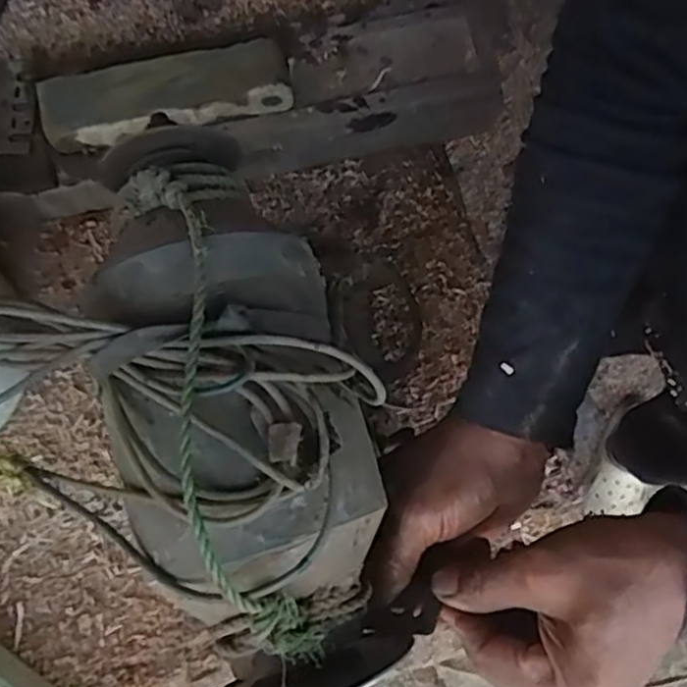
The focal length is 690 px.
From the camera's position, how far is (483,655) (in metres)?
0.34

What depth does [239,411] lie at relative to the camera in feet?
1.06

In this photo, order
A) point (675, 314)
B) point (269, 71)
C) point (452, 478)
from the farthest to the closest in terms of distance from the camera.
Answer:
point (269, 71) → point (675, 314) → point (452, 478)

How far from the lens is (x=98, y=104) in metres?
0.54

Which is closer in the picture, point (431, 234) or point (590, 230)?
point (590, 230)

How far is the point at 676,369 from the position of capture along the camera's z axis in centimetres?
53.7

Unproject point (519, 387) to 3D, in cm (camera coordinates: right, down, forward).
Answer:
(10.0, 2.5, 38.4)

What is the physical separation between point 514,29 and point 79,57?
110.8cm

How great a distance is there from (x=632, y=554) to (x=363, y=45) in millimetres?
443

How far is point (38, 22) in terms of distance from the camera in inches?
25.63

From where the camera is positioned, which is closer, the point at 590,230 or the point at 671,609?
the point at 671,609

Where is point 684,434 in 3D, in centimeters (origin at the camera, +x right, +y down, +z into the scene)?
(36.1, 9.6, 70.8)

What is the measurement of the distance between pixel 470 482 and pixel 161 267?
19.7 cm

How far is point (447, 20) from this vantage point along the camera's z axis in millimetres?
569

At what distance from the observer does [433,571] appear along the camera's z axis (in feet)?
1.28

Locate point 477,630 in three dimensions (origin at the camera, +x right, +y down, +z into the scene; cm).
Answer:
(6.9, 14.6, 35.1)

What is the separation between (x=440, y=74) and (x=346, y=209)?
13.6cm

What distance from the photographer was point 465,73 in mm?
561

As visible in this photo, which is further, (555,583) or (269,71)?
(269,71)

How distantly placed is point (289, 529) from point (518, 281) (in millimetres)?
192

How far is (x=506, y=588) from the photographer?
13.42 inches

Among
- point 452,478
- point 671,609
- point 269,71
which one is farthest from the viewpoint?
point 269,71

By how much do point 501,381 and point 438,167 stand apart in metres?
0.28
